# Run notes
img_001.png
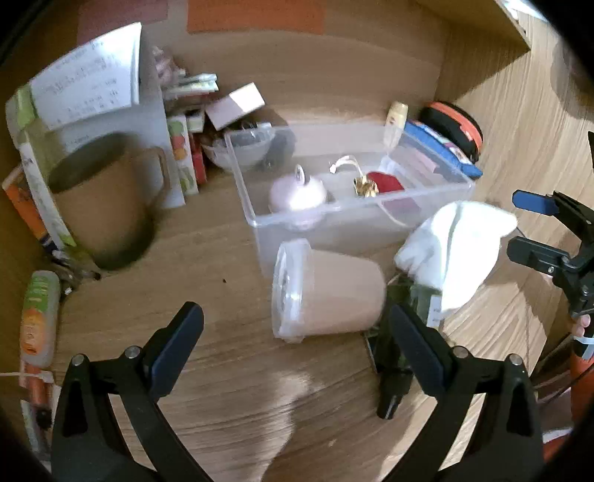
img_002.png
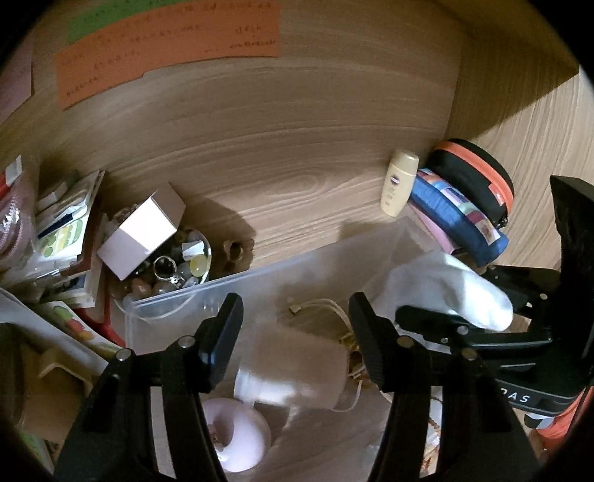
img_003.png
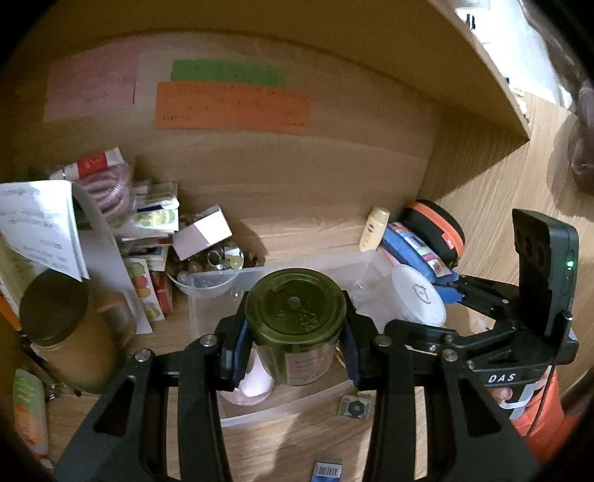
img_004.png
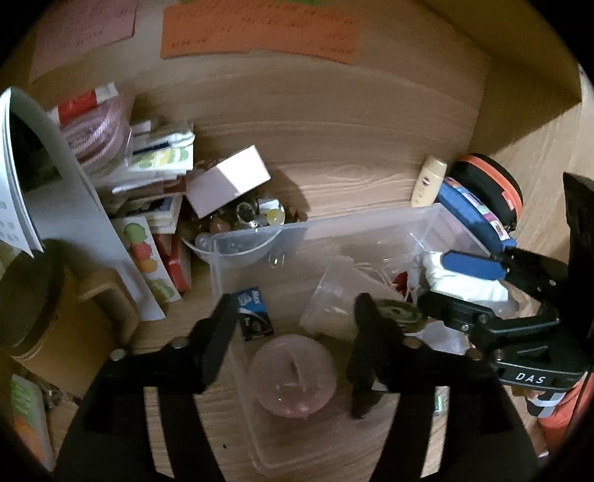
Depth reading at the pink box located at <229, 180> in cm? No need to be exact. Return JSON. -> {"value_cm": 18}
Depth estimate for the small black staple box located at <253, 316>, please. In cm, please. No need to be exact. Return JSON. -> {"value_cm": 19}
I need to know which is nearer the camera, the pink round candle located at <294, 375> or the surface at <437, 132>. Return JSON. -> {"value": "pink round candle located at <294, 375>"}
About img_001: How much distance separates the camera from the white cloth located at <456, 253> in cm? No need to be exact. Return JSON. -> {"value_cm": 14}
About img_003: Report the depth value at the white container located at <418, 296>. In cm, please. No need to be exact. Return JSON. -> {"value_cm": 15}
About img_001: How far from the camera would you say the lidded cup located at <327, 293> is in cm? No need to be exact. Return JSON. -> {"value_cm": 13}
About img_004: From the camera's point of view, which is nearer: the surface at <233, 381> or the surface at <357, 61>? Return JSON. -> {"value": "surface at <233, 381>"}
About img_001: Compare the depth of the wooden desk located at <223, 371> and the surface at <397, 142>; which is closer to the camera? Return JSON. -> {"value": "wooden desk located at <223, 371>"}
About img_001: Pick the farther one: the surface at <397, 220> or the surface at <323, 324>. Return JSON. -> {"value": "surface at <397, 220>"}
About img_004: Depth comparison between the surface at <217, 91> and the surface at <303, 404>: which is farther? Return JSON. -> {"value": "surface at <217, 91>"}
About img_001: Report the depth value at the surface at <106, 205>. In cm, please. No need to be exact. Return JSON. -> {"value_cm": 14}
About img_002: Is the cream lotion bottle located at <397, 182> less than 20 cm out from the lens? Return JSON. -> {"value": false}
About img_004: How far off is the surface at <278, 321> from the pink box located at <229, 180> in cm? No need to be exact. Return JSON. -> {"value_cm": 13}
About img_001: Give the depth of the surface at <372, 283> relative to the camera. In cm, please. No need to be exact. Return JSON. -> {"value_cm": 14}
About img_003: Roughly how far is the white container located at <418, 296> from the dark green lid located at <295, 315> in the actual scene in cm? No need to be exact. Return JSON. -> {"value_cm": 12}
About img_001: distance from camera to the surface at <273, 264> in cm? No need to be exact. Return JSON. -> {"value_cm": 18}
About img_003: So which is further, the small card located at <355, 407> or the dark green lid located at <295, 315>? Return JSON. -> {"value": "small card"}
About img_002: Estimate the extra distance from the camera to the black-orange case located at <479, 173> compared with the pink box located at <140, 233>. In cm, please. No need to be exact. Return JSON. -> {"value_cm": 9}
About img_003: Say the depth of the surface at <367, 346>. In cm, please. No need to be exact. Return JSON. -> {"value_cm": 7}
